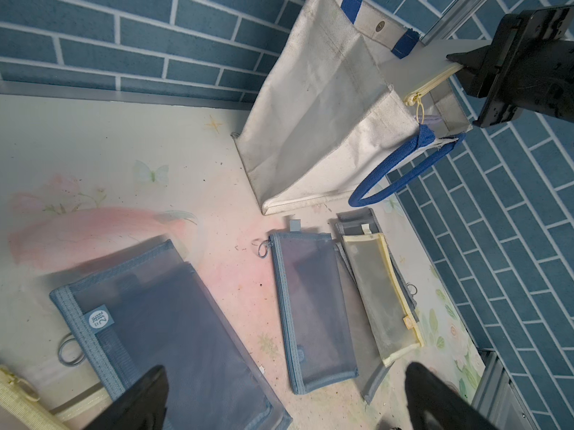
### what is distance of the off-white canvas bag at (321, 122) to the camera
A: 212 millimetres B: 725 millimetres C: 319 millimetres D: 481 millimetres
C

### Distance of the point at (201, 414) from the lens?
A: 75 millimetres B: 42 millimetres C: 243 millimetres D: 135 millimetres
C

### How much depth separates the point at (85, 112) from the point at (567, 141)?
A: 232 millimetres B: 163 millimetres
B

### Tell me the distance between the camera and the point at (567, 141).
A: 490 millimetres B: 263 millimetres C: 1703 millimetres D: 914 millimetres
A

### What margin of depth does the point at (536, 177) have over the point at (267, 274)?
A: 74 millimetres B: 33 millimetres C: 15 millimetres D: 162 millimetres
D

